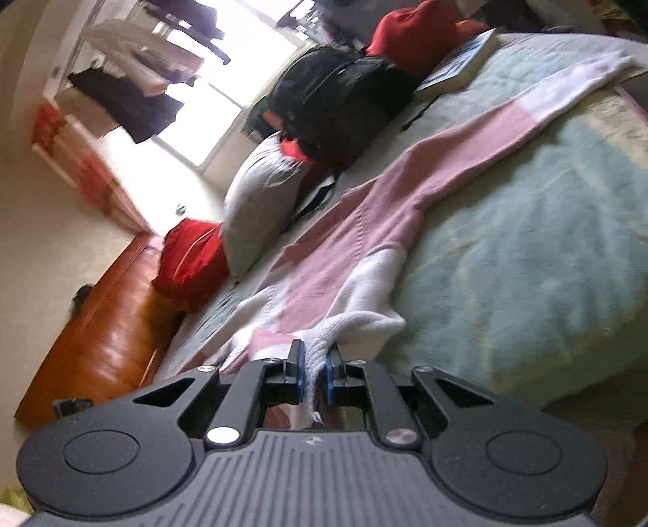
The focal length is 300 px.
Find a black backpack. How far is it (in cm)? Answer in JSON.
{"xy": [336, 97], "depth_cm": 61.8}
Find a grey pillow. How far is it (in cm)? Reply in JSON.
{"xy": [262, 194], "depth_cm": 88.3}
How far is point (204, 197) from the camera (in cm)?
261.9
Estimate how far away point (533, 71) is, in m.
0.295
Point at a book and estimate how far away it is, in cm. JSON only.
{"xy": [460, 66], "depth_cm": 48.5}
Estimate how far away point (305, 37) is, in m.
1.921
